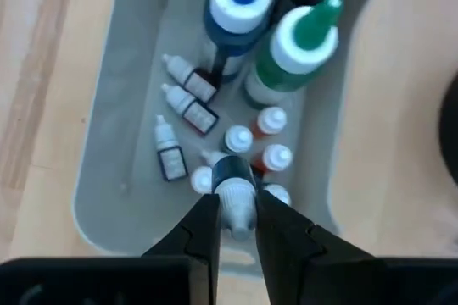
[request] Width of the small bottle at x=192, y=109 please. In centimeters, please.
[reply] 1.6cm
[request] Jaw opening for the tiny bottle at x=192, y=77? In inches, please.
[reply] 0.6in
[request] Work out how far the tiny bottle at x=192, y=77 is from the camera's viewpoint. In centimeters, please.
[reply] 20.0cm
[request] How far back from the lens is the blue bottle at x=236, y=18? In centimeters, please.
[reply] 12.6cm
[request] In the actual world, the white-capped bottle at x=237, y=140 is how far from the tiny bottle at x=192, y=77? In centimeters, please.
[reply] 6.0cm
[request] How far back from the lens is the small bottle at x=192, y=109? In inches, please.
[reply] 7.7in
